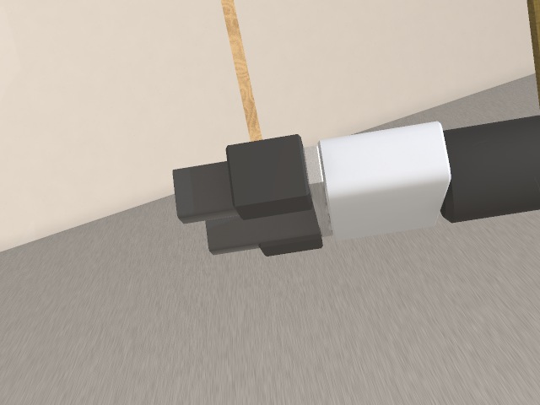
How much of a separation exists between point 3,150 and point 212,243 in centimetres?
286.1

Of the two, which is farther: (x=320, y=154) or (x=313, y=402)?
(x=313, y=402)

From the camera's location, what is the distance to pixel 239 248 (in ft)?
1.372

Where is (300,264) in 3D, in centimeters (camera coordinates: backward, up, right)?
(-238.1, -17.0, 8.4)

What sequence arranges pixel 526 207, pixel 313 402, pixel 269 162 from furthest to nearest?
pixel 313 402, pixel 526 207, pixel 269 162

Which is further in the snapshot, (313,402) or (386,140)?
(313,402)

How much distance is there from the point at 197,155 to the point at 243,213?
318.5cm

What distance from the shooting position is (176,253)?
270.5 cm

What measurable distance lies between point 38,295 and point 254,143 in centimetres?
236.0

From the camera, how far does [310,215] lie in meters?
0.413

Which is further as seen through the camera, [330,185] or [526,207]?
[526,207]

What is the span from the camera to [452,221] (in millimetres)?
376

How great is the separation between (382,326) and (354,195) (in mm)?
1592

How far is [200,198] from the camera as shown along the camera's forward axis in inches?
13.66

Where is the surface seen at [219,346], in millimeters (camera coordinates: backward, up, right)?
(-1965, -325, -113)

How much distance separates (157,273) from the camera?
8.374ft

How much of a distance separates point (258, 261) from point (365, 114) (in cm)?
161.6

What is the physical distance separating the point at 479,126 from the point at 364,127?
358.1 cm

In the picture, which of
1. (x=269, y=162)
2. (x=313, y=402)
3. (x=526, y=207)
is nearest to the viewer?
(x=269, y=162)

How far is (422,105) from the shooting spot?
4.084 m

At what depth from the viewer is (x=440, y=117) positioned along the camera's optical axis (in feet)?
12.661

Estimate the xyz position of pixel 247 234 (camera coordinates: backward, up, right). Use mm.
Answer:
(-414, -15, -11)

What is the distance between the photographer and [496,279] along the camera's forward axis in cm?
201.4
